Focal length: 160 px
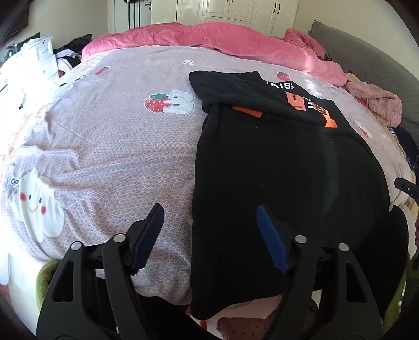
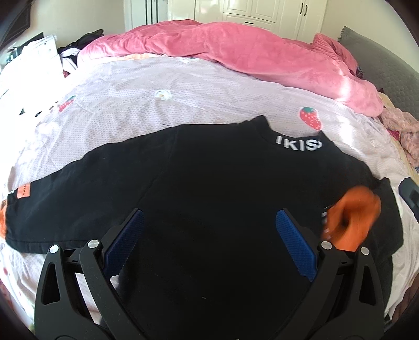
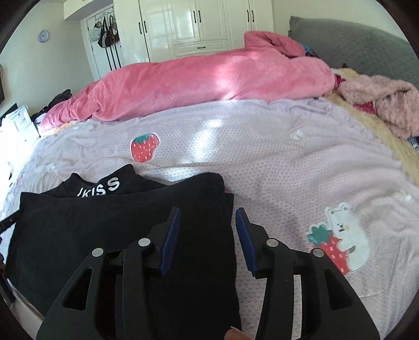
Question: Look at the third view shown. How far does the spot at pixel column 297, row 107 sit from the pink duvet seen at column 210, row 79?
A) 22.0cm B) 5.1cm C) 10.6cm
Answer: A

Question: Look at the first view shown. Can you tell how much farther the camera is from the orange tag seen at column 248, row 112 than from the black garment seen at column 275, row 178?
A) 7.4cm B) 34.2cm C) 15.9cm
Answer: A

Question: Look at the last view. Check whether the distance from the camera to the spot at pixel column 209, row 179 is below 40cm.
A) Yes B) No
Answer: A

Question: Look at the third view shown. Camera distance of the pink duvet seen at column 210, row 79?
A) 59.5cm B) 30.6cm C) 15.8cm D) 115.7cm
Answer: B

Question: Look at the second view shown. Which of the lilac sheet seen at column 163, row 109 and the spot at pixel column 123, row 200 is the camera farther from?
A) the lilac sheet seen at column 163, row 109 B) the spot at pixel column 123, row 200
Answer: A

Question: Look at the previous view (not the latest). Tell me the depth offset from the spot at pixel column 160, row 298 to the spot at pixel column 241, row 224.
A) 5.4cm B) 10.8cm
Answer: A

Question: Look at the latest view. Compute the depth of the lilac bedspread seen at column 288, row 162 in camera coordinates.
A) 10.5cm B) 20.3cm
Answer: B

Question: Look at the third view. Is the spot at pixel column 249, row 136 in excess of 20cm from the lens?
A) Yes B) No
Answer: A

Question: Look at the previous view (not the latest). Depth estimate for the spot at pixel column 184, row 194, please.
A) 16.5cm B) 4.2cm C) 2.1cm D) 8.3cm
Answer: A

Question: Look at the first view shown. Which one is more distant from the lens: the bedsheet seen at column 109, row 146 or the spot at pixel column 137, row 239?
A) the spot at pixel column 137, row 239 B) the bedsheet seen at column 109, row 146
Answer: B

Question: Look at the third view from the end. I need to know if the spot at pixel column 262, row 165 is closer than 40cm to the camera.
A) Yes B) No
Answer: A

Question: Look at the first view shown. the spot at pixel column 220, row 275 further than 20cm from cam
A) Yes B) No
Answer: B

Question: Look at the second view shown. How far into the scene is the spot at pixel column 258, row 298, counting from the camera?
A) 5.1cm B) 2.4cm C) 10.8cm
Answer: C

